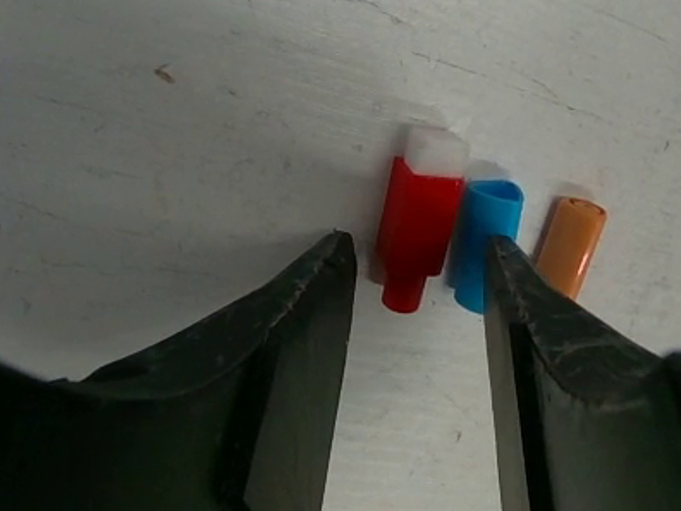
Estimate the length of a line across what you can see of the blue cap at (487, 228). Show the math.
True size ≈ 3.1 cm
Opposite edges: (471, 311), (497, 179)
Apparent size = √((497 − 471)² + (311 − 179)²) = 135 px
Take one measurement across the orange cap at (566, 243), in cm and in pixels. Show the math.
True size ≈ 1.2 cm
Opposite edges: (545, 236), (592, 253)
Apparent size = √((592 − 545)² + (253 − 236)²) = 50 px
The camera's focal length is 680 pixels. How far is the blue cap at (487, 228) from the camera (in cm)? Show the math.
Distance = focal length × true size / apparent size = 680 × 3.1 / 135 = 15.6 cm
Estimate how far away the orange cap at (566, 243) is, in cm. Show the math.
Distance = focal length × true size / apparent size = 680 × 1.2 / 50 = 16.3 cm
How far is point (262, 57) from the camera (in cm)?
13.0
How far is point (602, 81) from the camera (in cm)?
15.8
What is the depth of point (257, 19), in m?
0.127
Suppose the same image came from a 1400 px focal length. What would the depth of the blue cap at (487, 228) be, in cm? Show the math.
Distance = focal length × true size / apparent size = 1400 × 3.1 / 135 = 32.1 cm
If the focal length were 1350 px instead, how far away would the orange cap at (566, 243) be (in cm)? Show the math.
Distance = focal length × true size / apparent size = 1350 × 1.2 / 50 = 32.4 cm
